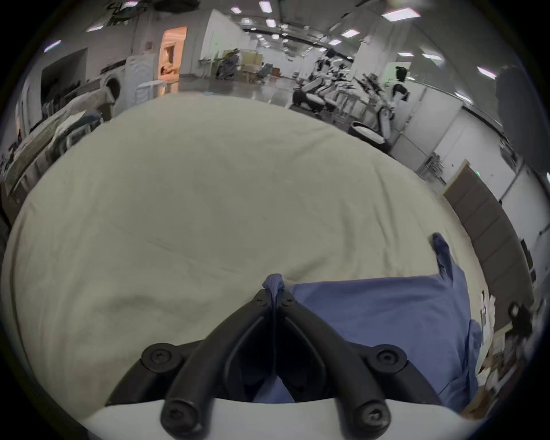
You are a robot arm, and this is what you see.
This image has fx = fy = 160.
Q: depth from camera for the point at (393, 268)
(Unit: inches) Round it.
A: 9
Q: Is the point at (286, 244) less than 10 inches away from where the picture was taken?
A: yes
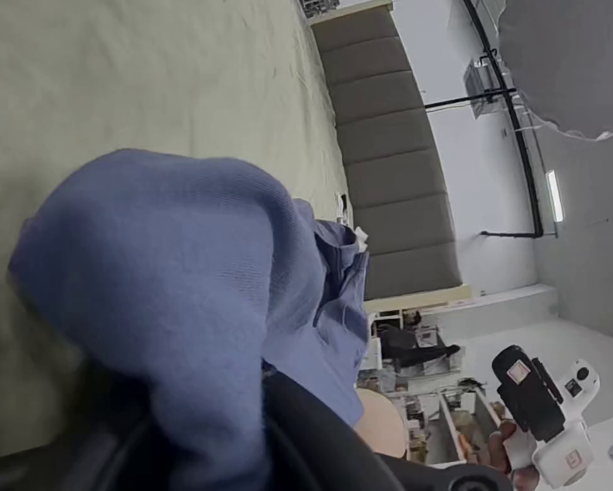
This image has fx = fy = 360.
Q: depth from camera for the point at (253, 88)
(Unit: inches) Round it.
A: 11
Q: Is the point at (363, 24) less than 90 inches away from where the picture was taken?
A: yes
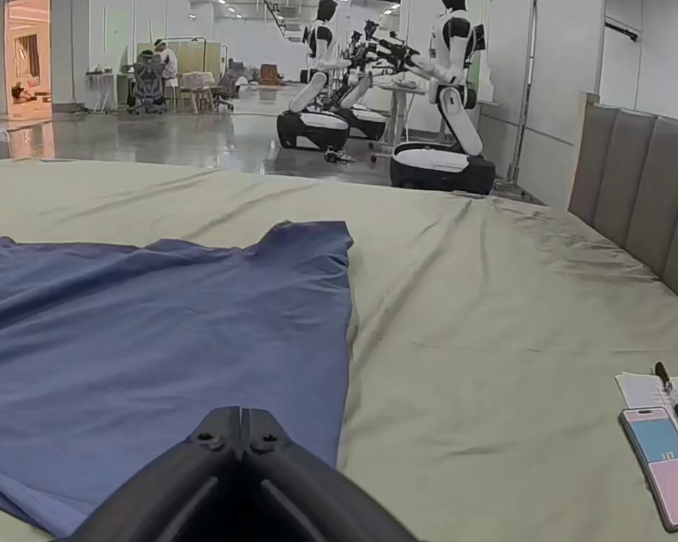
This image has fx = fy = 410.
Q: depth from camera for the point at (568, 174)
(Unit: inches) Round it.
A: 105
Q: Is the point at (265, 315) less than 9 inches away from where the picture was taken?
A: no
